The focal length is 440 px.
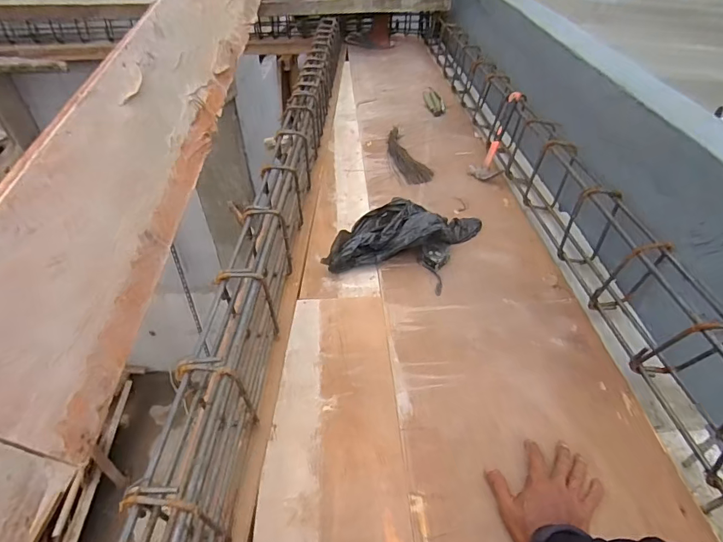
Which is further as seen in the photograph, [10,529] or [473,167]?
[473,167]

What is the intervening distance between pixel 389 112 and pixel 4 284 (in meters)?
1.23

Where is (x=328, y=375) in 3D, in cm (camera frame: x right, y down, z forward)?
(-5.7, 18.3, 76.1)

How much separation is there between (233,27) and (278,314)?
1.22m

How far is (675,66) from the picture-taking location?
1380 millimetres

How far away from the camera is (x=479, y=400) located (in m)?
0.72

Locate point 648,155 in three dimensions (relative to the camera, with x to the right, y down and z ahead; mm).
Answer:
(519, -208, 787)

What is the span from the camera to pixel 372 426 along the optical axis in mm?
696

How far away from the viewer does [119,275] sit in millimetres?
772

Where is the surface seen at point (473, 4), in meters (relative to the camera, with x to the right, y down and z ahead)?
(0.407, -0.967, 1.575)

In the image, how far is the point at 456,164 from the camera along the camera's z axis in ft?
4.11

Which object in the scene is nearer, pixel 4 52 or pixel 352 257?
pixel 352 257

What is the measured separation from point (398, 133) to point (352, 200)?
0.38 meters

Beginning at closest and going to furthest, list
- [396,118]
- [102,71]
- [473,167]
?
[102,71] < [473,167] < [396,118]

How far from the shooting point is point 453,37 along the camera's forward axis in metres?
1.71

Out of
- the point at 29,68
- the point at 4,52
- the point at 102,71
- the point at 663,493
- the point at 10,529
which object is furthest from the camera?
the point at 4,52

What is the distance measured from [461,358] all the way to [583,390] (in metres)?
0.20

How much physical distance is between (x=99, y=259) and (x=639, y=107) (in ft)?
3.30

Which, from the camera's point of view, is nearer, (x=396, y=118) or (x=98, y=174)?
(x=98, y=174)

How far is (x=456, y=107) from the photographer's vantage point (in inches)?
59.90

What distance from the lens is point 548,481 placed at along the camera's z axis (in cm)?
60.3

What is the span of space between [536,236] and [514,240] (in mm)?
48

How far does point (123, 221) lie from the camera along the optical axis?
82.6 centimetres
